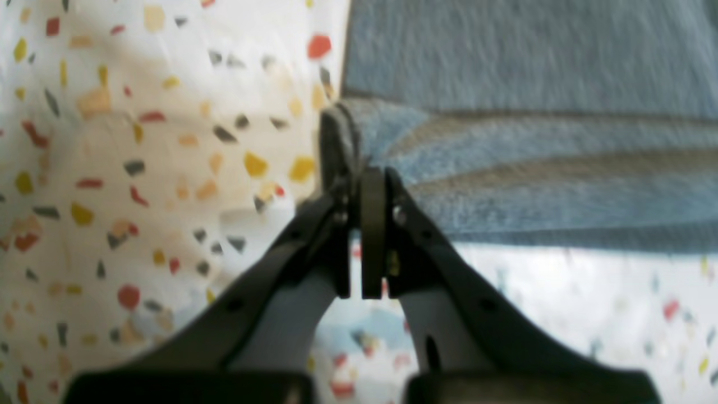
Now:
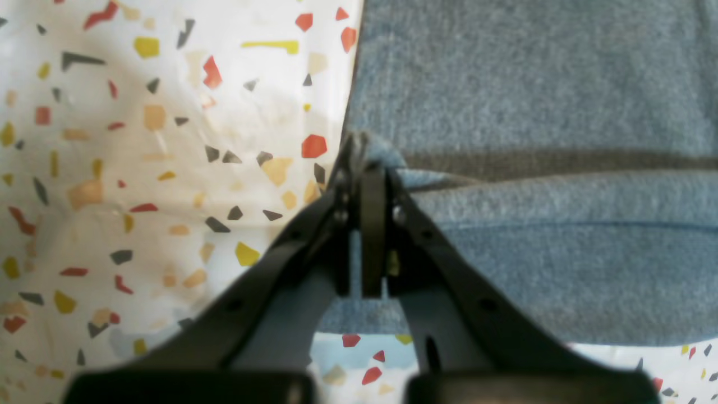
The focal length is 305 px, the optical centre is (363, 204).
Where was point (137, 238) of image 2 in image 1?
[148, 148]
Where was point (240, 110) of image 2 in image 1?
[242, 9]
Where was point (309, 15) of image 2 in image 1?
out of view
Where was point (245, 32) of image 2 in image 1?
out of view
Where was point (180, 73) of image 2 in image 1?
out of view
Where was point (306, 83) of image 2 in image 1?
out of view
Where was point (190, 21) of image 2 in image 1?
out of view
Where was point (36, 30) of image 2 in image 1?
out of view
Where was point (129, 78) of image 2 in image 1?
out of view
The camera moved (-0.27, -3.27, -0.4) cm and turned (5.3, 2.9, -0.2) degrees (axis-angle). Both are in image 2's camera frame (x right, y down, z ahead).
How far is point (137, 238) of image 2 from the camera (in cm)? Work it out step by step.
Match in image 1: (148, 148)
Lens distortion: small
Without the rotation = (148, 148) rotated by (-5.3, -2.9, 0.2) degrees = (127, 174)
Shift in y = 174 − 238 = -64 px
Pixels from centre = 174 − 204 = -30 px
Depth = (focal length × move down − pixels from centre × move ahead) ÷ shift = (305 × (-3.27) − (-30) × (-0.4)) ÷ (-64) = (-997.35 − 12) ÷ (-64) = -1009.35 ÷ (-64) = 15.8 cm
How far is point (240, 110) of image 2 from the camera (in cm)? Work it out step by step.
Match in image 1: (242, 9)
Lens distortion: small
Without the rotation = (242, 9) rotated by (-5.3, -2.9, 0.2) degrees = (231, 43)
Shift in y = 43 − 110 = -67 px
Pixels from centre = 43 − 204 = -161 px
Depth = (focal length × move down − pixels from centre × move ahead) ÷ shift = (305 × (-3.27) − (-161) × (-0.4)) ÷ (-67) = (-997.35 − 64.4) ÷ (-67) = -1061.75 ÷ (-67) = 15.8 cm
